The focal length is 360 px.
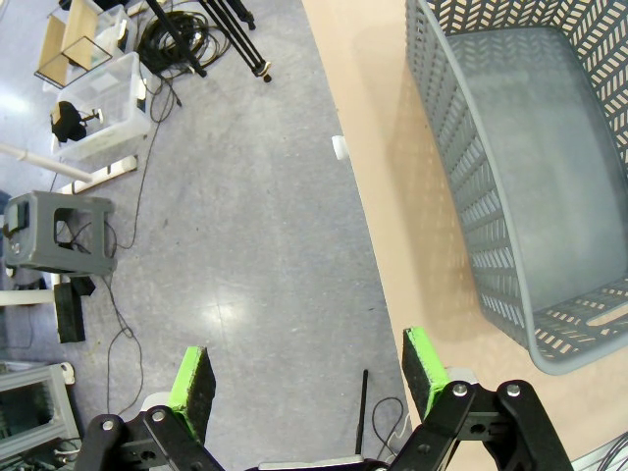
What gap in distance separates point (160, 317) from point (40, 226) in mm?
589

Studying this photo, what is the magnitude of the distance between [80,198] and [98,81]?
617mm

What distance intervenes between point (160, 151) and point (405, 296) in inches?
52.97

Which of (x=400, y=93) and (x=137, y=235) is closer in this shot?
(x=400, y=93)

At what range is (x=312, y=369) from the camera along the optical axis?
3.849 ft

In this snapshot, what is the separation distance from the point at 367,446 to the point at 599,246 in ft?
3.723

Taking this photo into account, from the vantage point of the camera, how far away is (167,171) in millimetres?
1341

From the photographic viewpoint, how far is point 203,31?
1360 mm

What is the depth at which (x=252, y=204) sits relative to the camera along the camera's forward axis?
1254 mm

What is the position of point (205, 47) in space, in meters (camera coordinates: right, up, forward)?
(-0.477, 0.845, 1.371)

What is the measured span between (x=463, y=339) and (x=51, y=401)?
5.730 ft

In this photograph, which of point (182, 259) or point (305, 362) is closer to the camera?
point (305, 362)

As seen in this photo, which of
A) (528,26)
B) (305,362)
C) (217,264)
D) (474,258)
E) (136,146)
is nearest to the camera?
(474,258)

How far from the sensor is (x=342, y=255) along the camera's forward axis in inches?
46.67

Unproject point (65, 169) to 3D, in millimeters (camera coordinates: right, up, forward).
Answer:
(-1030, 285, 1204)

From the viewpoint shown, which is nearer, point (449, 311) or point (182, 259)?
point (449, 311)

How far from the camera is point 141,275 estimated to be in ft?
4.351

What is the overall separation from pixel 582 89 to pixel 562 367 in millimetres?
299

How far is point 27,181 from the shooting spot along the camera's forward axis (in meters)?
1.621

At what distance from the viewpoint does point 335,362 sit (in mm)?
1162

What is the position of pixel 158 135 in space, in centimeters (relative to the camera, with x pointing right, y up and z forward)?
(-65.7, 43.3, 137.0)

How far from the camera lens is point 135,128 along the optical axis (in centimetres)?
132.7

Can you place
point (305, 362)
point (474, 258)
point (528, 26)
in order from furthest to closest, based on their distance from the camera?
point (305, 362) > point (528, 26) > point (474, 258)
